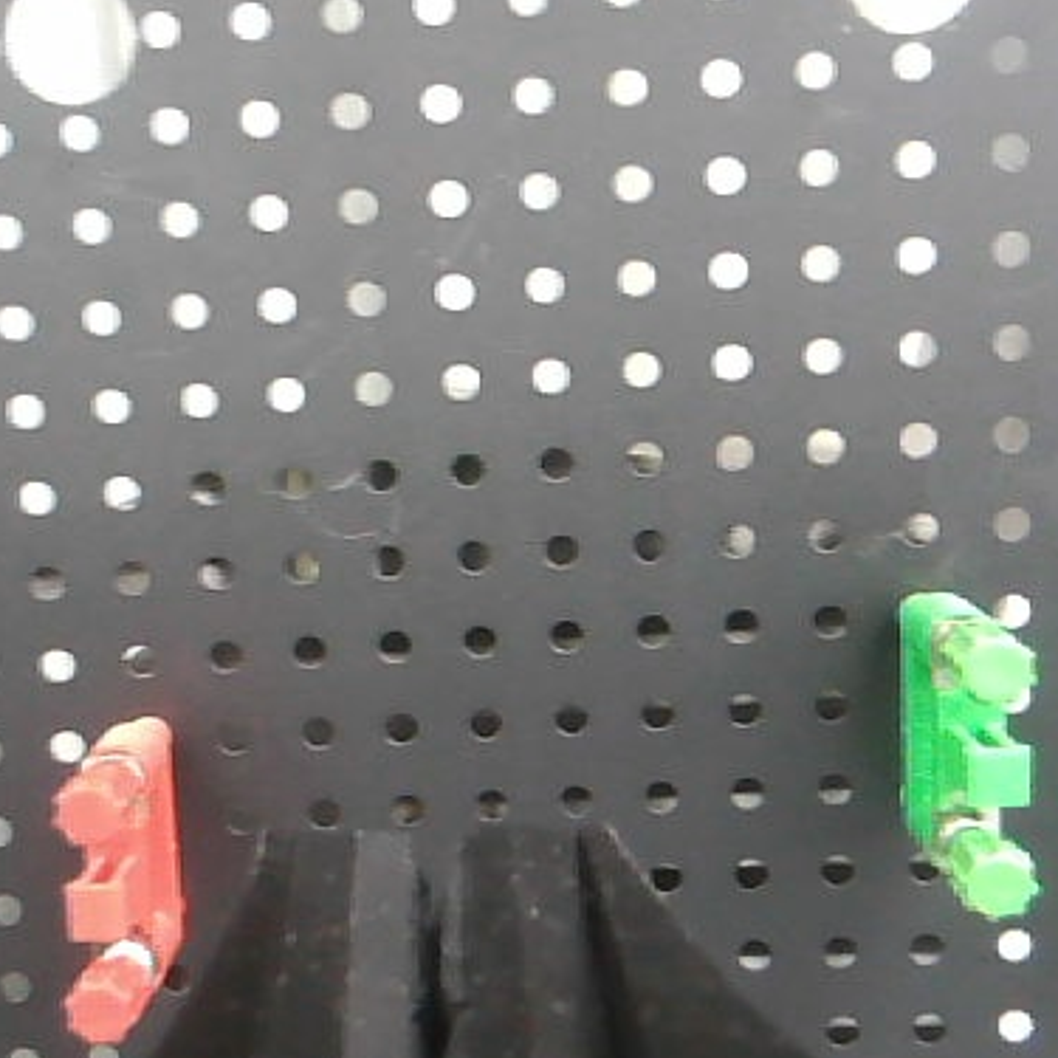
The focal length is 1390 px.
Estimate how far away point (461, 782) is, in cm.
26.8
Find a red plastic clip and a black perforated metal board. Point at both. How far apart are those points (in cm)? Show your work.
Red plastic clip: pixel (117, 802), depth ~ 23.5 cm
Black perforated metal board: pixel (464, 399), depth ~ 25.7 cm
Difference across the image ~ 9.2 cm
Depth difference = 25.7 - 23.5 = 2.2 cm
Distance = sqrt(difference across the image**2 + depth difference**2) = sqrt(9.2**2 + 2.2**2) = 9.5 cm
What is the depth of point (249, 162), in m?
0.252
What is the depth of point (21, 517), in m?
0.265
